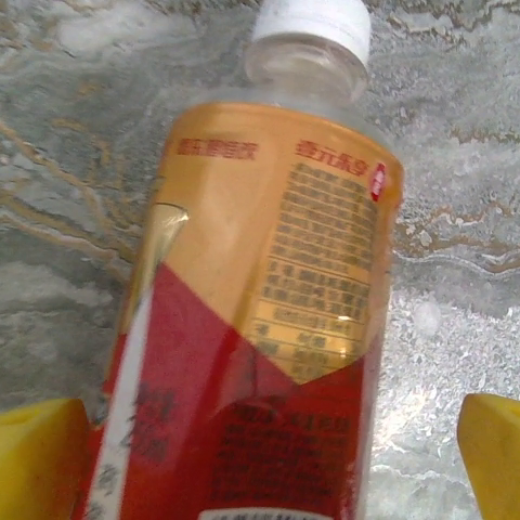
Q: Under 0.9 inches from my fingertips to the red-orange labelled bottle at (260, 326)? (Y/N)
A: N.
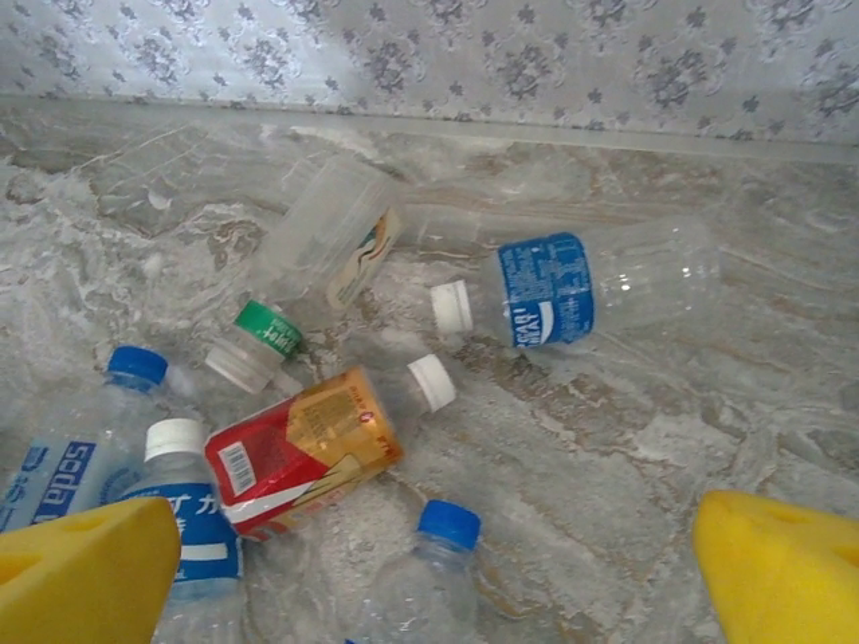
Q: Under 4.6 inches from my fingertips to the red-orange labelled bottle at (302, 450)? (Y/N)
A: N.
